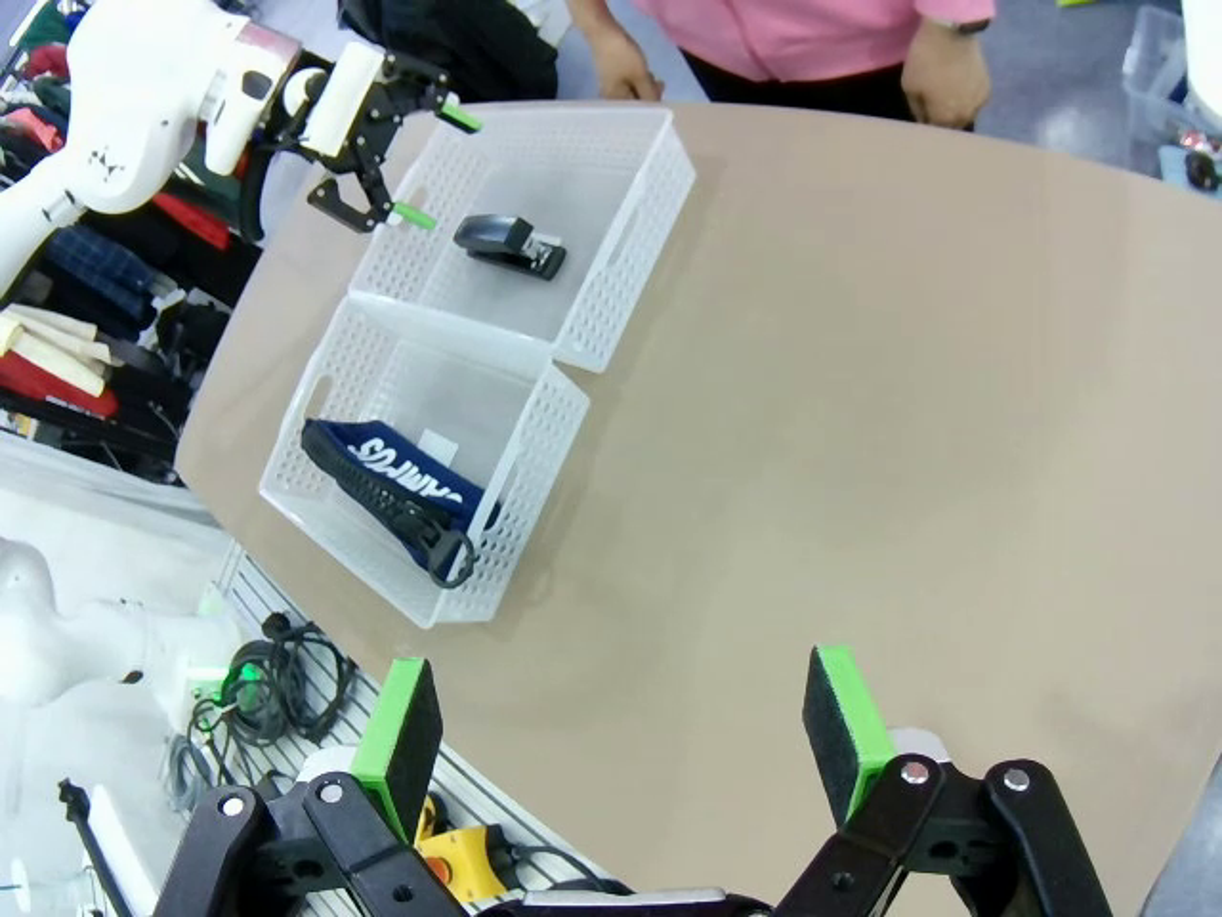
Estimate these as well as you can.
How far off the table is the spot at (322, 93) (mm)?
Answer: 268 millimetres
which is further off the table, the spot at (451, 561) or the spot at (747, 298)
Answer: the spot at (451, 561)
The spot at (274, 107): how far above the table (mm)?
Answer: 278 millimetres
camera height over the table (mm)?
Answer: 426 millimetres
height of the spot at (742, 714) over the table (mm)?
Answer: 0 millimetres
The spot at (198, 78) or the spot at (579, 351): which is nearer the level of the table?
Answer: the spot at (579, 351)
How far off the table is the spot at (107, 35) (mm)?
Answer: 415 millimetres
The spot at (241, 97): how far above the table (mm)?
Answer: 305 millimetres
